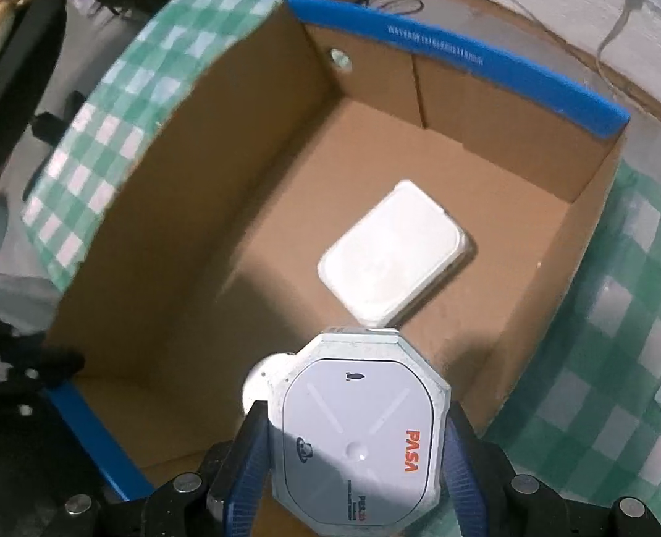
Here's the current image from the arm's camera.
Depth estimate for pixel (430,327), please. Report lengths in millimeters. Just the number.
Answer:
239
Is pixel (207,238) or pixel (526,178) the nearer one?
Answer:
pixel (526,178)
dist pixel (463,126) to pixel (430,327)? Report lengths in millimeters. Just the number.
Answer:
139
